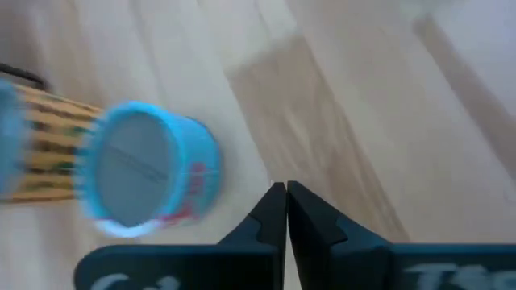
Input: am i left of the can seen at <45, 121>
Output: No
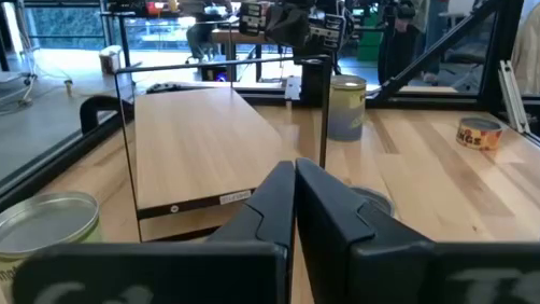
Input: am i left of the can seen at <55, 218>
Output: No
